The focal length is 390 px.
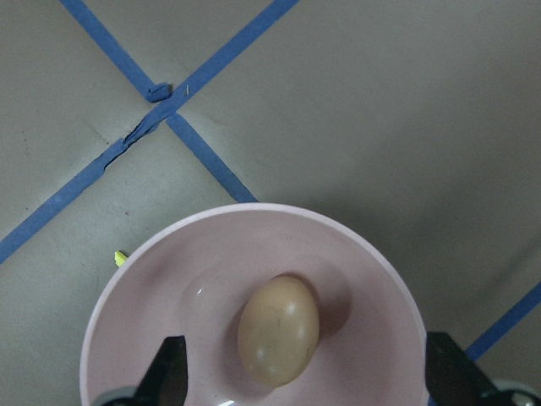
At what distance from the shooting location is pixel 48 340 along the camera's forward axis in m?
0.233

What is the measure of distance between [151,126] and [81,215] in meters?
0.067

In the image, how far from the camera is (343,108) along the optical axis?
235 mm

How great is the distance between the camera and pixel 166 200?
0.764 ft

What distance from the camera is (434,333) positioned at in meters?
0.141

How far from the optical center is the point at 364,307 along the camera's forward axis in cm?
20.5

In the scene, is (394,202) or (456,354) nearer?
(456,354)

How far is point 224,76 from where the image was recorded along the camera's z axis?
23.2cm

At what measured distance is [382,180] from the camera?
0.237 m

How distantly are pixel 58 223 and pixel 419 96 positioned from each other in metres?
0.229

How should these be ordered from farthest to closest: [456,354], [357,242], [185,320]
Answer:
[185,320] → [357,242] → [456,354]

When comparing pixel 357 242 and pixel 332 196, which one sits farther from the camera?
pixel 332 196

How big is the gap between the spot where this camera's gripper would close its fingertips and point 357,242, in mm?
48

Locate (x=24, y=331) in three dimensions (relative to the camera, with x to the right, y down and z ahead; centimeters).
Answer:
(-14.9, 7.7, 23.2)

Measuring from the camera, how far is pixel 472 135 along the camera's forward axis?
0.238m

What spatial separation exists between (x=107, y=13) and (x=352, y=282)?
0.208 metres

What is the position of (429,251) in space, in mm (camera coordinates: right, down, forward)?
(95, 30, 239)

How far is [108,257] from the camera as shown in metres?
0.233

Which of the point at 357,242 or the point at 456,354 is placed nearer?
the point at 456,354

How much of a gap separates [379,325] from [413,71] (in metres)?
0.150

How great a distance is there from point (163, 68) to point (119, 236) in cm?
10.3

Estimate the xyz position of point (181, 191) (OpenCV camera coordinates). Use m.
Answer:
(-0.055, -0.006, 0.233)

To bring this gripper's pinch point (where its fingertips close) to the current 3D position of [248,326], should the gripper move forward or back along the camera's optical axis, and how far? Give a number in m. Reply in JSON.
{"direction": "forward", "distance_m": 0.042}

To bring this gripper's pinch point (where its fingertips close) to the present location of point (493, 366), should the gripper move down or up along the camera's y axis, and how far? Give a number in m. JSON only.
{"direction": "down", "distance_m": 0.044}

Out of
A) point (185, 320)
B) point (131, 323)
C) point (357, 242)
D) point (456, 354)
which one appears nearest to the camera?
point (456, 354)

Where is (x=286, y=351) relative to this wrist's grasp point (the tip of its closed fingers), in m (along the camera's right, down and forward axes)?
(-0.005, 0.016, 0.036)

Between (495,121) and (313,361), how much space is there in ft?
0.596
